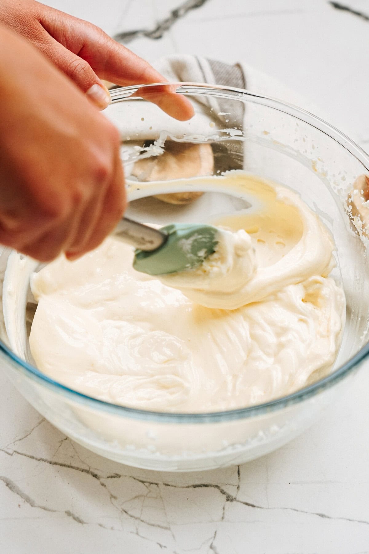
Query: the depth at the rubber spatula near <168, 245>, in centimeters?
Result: 51.4 centimeters
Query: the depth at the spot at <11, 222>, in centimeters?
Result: 41.3 centimeters
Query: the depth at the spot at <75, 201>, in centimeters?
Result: 41.3 centimeters
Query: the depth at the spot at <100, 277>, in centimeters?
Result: 62.9 centimeters
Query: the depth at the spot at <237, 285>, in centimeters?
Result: 58.2 centimeters
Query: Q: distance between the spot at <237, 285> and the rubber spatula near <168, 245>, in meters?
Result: 0.091 meters
